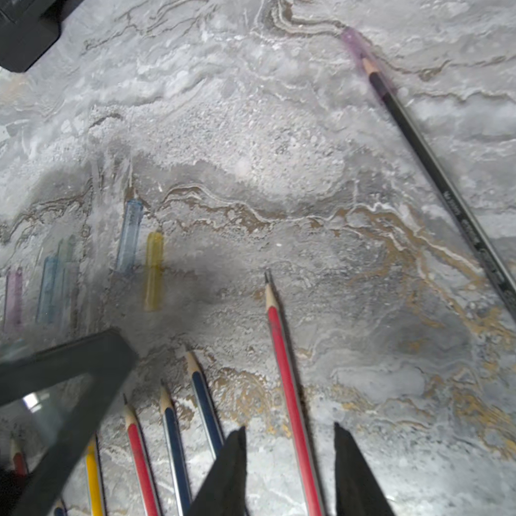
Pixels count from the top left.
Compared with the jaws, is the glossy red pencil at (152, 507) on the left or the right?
Left.
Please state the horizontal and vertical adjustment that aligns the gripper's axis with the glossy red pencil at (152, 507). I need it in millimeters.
Left by 80 mm; down by 110 mm.
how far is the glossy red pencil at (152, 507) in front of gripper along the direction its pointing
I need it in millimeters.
45 mm.
